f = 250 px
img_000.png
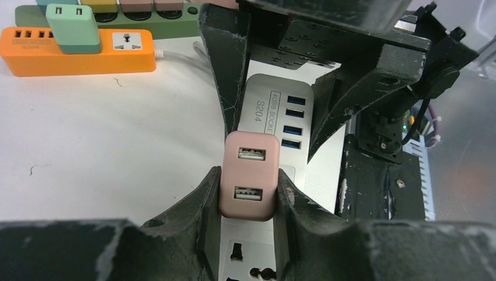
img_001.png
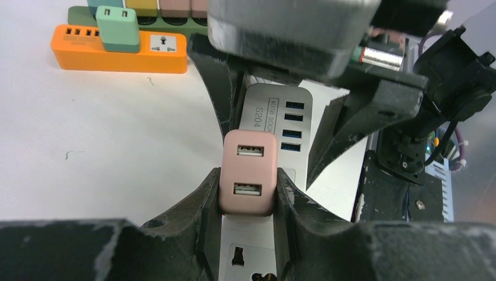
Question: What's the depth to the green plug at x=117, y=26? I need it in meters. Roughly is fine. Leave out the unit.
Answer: 0.29

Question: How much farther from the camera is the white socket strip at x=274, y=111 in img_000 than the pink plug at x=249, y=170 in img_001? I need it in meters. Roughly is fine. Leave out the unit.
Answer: 0.06

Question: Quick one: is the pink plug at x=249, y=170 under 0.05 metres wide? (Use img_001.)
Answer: yes

